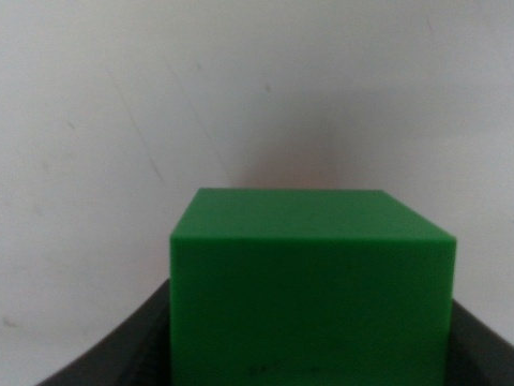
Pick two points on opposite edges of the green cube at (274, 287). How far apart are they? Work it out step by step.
Physical size ≈ 5.6 cm
Opposite edges: (170, 287), (452, 287)
Size in pixels = 452 − 170 = 282 px
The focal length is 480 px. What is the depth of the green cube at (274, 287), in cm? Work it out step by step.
Depth = focal length × physical size / size in pixels = 480 × 5.6 / 282 = 9.5 cm
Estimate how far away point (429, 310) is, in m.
0.097
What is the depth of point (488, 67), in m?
0.205
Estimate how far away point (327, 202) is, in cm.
14.6
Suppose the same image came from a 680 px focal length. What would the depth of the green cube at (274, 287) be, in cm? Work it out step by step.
Depth = focal length × physical size / size in pixels = 680 × 5.6 / 282 = 13.5 cm
